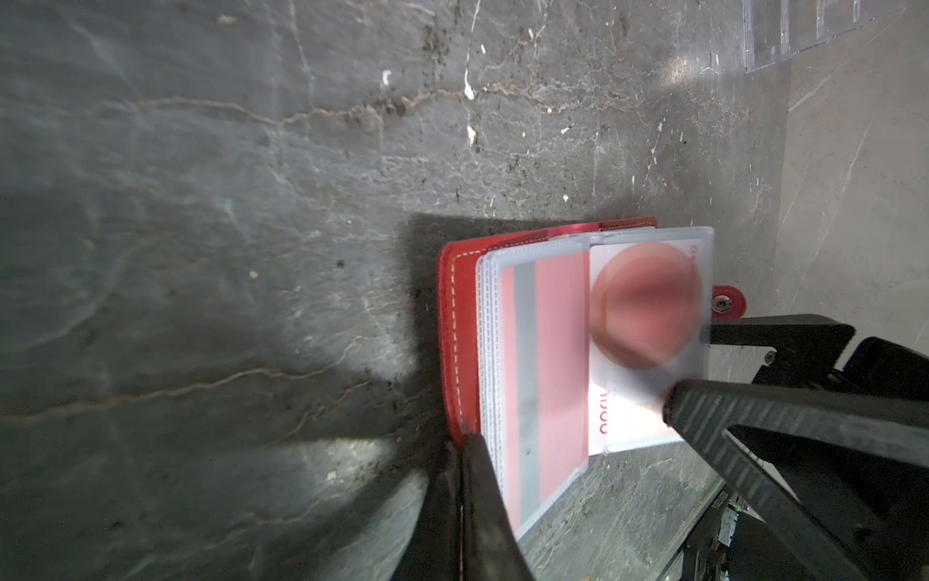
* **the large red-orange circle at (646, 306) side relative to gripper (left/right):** Right
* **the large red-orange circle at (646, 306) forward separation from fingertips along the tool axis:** 0.057 meters
